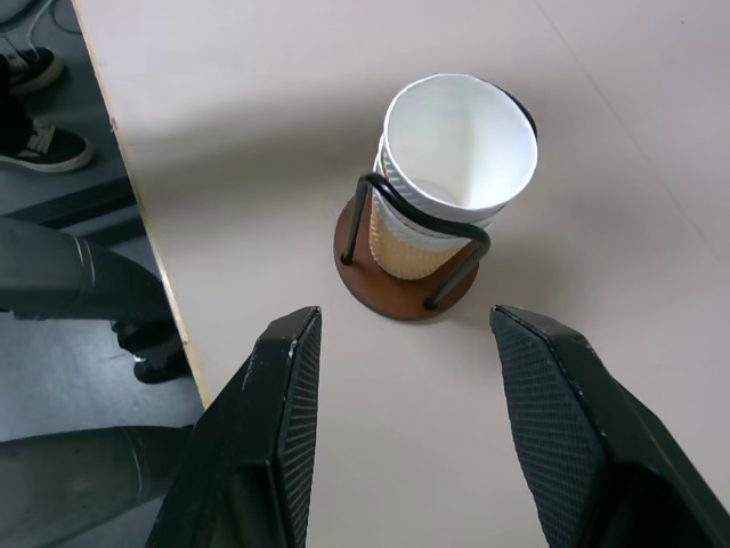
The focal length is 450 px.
- At what distance from the camera does pixel (568, 46) appear?
- 41.8 centimetres.
- Can you tell how far pixel (664, 134) is from the camera?
- 39.9 centimetres.
- whats closer to the camera pixel (241, 404) or pixel (126, 277)
- Pixel (241, 404).
- How far away from the viewer does pixel (140, 143) sit?
- 33.8 centimetres.
- Depth estimate for pixel (447, 300), please.
- 30.9 centimetres.
- I'm wondering how far pixel (664, 134) is from pixel (140, 143).
- 44.3 centimetres.
